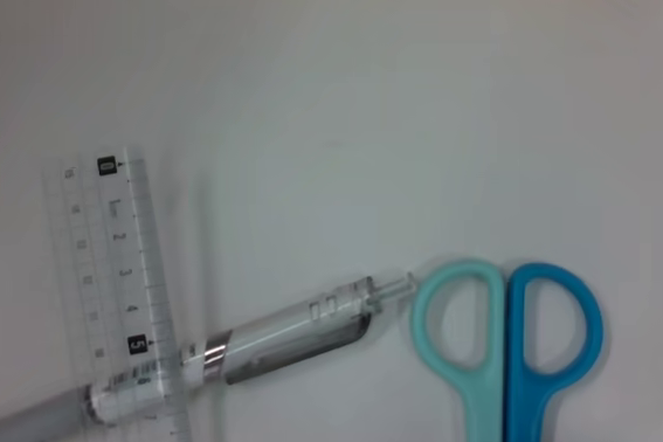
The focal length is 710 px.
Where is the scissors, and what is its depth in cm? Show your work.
Position in the image: (505, 394)
Edge pixels: (426, 363), (594, 363)
Size in the image = 594 - 426 = 168 px
Real size ≈ 4.6 cm
Depth = focal length · real size / size in the image = 710 · 4.6 / 168 = 19.4 cm
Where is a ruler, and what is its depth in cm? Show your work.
Position in the image: (97, 193)
Edge pixels: (65, 321), (169, 305)
Size in the image = √((169 - 65)² + (321 - 305)²) = 105 px
Real size ≈ 3.1 cm
Depth = focal length · real size / size in the image = 710 · 3.1 / 105 = 21.0 cm
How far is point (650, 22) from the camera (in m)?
0.217
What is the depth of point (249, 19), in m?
0.226
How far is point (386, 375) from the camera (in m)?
0.203
